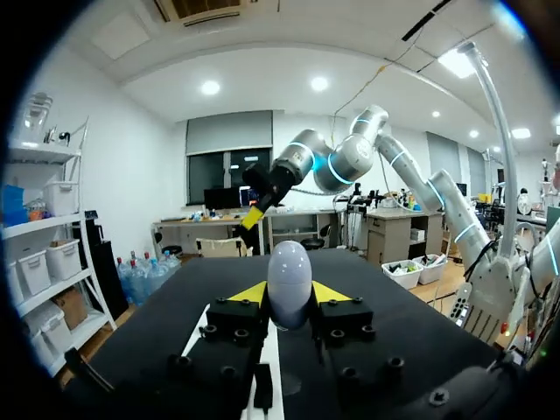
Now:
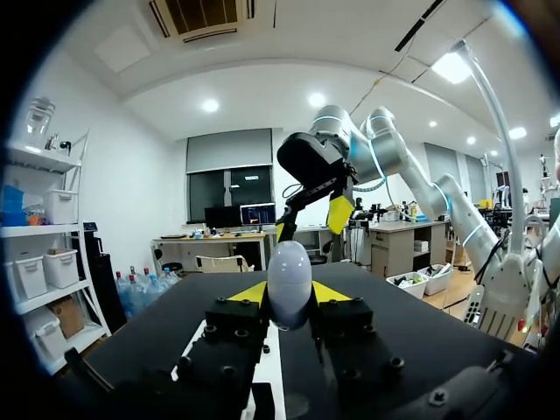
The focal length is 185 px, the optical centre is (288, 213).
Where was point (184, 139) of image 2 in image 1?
[183, 121]
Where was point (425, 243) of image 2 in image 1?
[422, 232]
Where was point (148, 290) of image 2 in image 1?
[149, 274]
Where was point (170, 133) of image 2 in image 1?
[169, 115]
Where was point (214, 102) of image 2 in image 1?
[215, 85]
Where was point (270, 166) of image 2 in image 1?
[270, 148]
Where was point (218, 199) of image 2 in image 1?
[217, 180]
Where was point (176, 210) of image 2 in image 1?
[175, 192]
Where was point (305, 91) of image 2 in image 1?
[308, 75]
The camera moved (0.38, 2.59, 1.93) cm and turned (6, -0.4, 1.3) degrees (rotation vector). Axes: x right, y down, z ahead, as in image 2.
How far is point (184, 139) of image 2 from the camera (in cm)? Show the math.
Same point in image 1: (183, 121)
Lens distortion: too large to triangulate
Estimated depth ≈ 290.1 cm
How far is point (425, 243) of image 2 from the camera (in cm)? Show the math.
Same point in image 1: (422, 232)
Lens distortion: too large to triangulate
Estimated depth ≈ 167.1 cm
